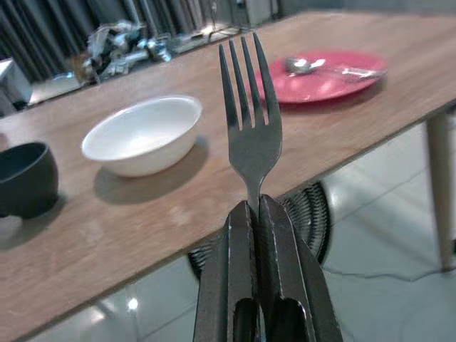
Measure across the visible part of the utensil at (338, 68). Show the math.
Real size ≈ 17.0 cm
Edge pixels: (285, 64), (385, 73)
Apparent size = √((385 - 285)² + (73 - 64)²) = 100 px
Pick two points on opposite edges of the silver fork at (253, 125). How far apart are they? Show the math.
Real size ≈ 2.3 cm
Edge pixels: (228, 128), (281, 123)
Apparent size = √((281 - 228)² + (128 - 123)²) = 53 px
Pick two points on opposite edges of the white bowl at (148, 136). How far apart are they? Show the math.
Real size ≈ 14.3 cm
Edge pixels: (92, 159), (198, 117)
Apparent size = √((198 - 92)² + (159 - 117)²) = 114 px
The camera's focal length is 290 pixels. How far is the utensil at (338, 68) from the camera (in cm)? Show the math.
Depth = focal length · real size / apparent size = 290 · 17.0 / 100 = 49.3 cm
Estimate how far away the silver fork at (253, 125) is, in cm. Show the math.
Depth = focal length · real size / apparent size = 290 · 2.3 / 53 = 12.6 cm
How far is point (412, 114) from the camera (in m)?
0.34
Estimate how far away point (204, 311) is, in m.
0.06
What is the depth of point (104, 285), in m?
0.24
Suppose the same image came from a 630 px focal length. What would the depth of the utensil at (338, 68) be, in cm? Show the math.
Depth = focal length · real size / apparent size = 630 · 17.0 / 100 = 107.1 cm
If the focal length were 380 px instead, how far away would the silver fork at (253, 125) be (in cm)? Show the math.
Depth = focal length · real size / apparent size = 380 · 2.3 / 53 = 16.5 cm
